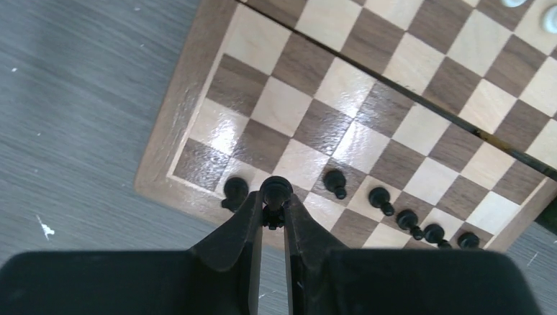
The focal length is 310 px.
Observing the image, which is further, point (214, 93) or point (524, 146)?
point (524, 146)

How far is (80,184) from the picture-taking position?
0.241m

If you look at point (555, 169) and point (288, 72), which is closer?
point (288, 72)

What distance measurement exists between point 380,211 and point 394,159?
0.140 ft

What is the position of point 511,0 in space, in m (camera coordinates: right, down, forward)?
(0.137, -0.093, 0.182)

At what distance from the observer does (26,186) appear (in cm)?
23.9

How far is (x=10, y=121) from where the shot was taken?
221 millimetres

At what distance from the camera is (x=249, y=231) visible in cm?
9.3

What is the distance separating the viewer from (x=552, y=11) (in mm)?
186

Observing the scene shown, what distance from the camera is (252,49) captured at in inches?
7.35

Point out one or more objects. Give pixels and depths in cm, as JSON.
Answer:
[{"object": "board", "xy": [175, 120], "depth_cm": 20.0}]

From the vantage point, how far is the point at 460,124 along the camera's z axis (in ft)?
0.715

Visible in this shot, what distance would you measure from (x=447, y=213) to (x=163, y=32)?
242mm

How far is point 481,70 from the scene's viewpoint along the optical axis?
0.198m

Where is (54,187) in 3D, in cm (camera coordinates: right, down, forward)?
(-17.5, 2.3, 24.0)

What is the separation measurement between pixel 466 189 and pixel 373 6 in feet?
0.485

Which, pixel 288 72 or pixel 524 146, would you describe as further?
pixel 524 146

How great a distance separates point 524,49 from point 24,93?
1.093 feet
